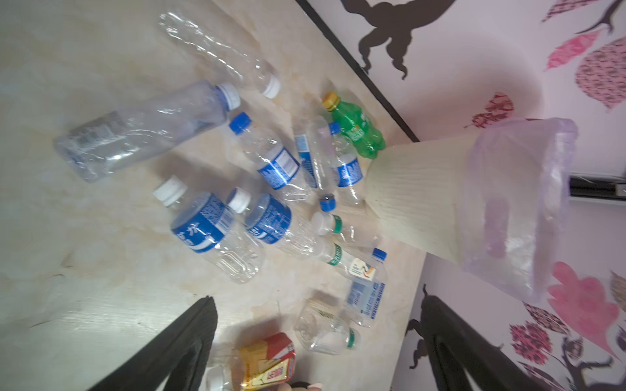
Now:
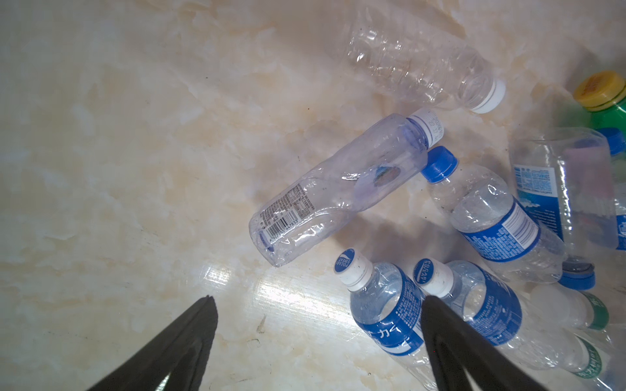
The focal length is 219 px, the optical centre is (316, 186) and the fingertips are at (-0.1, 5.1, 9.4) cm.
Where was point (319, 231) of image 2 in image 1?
[134, 151]
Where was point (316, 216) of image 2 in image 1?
[130, 135]
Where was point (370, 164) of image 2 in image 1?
[181, 107]
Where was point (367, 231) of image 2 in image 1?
[190, 172]
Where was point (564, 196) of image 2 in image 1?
[312, 151]
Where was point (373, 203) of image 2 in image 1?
[187, 136]
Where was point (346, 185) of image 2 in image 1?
[161, 118]
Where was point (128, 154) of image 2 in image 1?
out of view
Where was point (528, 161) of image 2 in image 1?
[299, 133]
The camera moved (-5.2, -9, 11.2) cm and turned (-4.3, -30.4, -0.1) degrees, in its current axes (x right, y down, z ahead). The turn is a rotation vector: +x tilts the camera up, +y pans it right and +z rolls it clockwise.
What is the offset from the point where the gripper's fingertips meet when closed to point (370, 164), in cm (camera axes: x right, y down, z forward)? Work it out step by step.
In image 1: (181, 107)
Lens distortion: small, but non-square pixels can throw off triangulation
Depth by eye ~ 17.5 cm
Right of the camera ~ 4.3 cm
Down from the camera ~ -1.6 cm
From the fingertips = (right, down, depth) - fingertips = (4.3, -1.6, 17.5) - (-0.1, 5.1, 9.4) = (4.4, -6.7, 8.1) cm
Would the fingertips close on that exact spot? no
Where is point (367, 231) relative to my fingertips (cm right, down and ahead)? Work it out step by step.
In image 1: (190, 172)
Lens distortion: small
Without the rotation = (190, 172) rotated by (4.3, 30.4, 0.1) degrees = (318, 158)
Parallax in y = 158 - 231 = -73 px
Pixels from centre = 158 - 186 = -28 px
Depth = (focal length * move down - pixels from centre * move ahead) / parallax = (219 * (-9) - (-28) * 11.2) / (-73) = (-1971 - (-313.6)) / (-73) = -1657.4 / (-73) = 22.7 cm
Right of the camera ~ 5.3 cm
Down from the camera ~ 4.4 cm
From the fingertips = (right, down, depth) - fingertips = (5.3, 4.4, 22.7) - (-0.1, 5.1, 9.4) = (5.4, -0.7, 13.3) cm
Would the fingertips close on that exact spot? no
